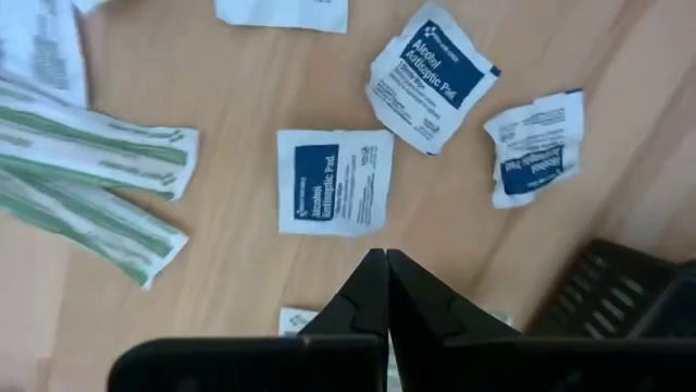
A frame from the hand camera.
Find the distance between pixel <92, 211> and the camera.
Roughly 14.1 cm from the viewpoint.
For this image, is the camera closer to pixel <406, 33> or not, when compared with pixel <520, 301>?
Yep.
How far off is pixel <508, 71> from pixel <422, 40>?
Just about 4.1 cm.
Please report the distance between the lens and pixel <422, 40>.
13.7 cm from the camera.
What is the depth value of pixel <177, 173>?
The camera is 14.3 cm from pixel <177, 173>.
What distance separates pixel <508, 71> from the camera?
Roughly 14.8 cm from the viewpoint.
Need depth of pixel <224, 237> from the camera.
15.7 cm or so.
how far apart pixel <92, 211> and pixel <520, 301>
Straight line: 21.3 cm.
